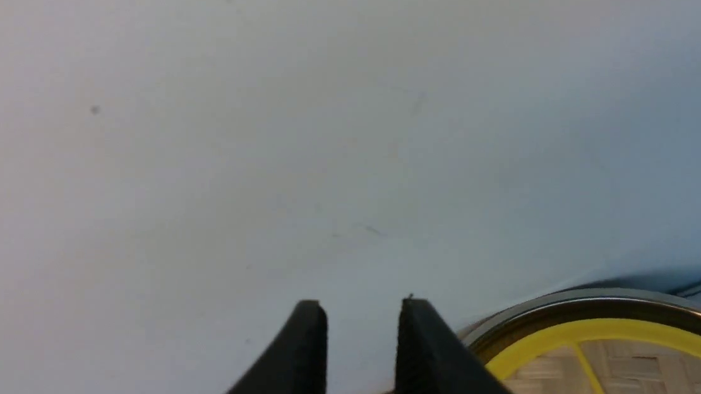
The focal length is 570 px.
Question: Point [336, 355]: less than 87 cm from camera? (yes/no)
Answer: yes

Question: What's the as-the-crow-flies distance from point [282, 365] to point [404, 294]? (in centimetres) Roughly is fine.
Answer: 26 cm

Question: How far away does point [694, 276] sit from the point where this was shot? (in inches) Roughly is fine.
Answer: 16 in

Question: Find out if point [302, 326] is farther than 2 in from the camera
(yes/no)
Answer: yes

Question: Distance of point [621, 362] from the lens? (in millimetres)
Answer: 377 mm

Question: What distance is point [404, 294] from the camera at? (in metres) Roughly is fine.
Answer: 0.34 m

